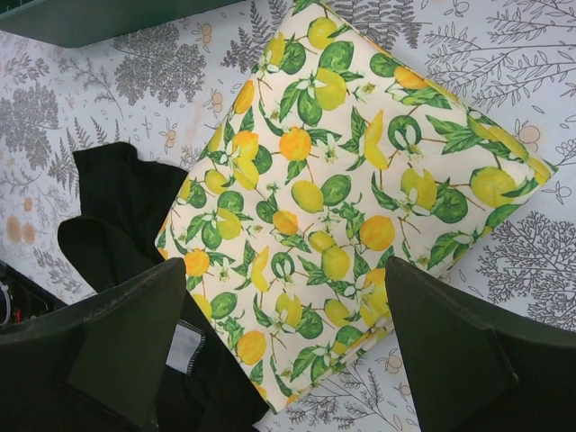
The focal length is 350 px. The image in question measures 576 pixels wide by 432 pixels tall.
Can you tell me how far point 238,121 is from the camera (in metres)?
0.249

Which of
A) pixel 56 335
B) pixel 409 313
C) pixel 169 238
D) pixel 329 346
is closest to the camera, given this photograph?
pixel 56 335

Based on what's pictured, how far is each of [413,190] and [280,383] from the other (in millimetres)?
156

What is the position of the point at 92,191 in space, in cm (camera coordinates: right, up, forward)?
(-21.0, 3.1, 37.6)

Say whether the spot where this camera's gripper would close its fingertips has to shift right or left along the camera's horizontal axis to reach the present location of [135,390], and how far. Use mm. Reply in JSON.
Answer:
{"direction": "left", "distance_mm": 43}

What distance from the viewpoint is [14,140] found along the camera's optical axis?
0.463 m

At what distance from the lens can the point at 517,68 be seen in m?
0.197

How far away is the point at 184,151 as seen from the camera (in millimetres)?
321

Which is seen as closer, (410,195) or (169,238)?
(410,195)

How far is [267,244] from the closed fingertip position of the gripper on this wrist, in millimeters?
114

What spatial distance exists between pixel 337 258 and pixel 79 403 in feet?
0.596

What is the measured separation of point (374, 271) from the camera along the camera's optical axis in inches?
8.86

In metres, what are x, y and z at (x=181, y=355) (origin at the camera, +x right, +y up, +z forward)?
(-0.091, -0.115, 0.299)

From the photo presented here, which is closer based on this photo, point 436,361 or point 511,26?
point 436,361

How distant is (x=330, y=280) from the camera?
0.239 m

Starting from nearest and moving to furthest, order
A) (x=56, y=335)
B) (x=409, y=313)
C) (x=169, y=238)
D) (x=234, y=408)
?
(x=56, y=335) < (x=409, y=313) < (x=234, y=408) < (x=169, y=238)

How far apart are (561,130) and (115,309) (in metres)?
0.228

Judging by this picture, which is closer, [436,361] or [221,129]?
[436,361]

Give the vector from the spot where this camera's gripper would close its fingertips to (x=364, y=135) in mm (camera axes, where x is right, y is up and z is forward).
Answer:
(46, 69, 58)

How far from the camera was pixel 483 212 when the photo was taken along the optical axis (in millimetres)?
180

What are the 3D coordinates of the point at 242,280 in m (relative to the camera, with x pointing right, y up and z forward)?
(-0.034, -0.045, 0.267)

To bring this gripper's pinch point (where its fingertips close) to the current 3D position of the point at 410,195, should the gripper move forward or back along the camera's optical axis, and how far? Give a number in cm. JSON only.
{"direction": "forward", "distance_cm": 5.1}

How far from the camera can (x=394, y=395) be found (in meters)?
0.246

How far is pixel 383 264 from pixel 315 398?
0.131 meters

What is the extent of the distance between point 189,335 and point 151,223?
104 mm

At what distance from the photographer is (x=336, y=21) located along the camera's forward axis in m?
0.208

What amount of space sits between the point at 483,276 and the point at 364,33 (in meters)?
0.175
